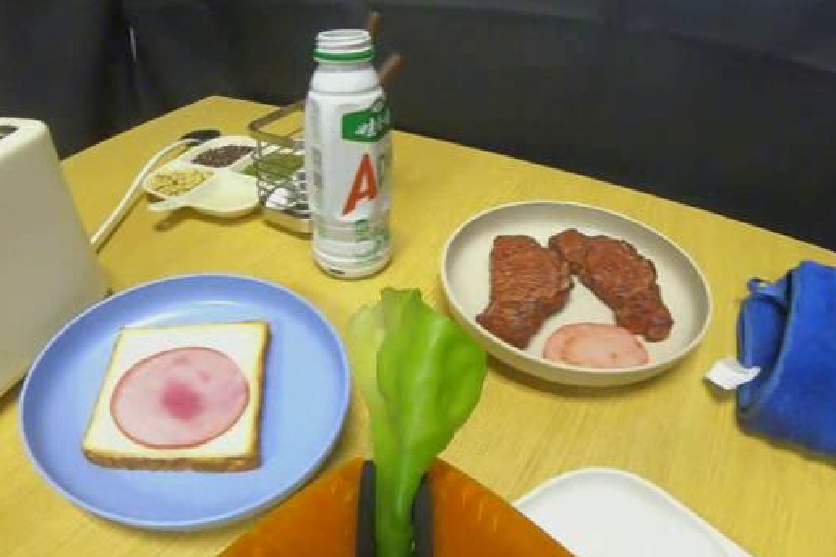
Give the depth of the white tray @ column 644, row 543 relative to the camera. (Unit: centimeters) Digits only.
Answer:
19.4
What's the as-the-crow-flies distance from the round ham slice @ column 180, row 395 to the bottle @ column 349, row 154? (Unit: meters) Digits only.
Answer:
0.210
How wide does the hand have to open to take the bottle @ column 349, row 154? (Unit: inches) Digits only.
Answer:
2.4
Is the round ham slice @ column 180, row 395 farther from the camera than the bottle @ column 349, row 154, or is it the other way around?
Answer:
bottle
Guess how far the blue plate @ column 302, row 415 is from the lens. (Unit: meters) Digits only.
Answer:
0.274
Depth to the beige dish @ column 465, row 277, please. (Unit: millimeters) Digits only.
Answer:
397
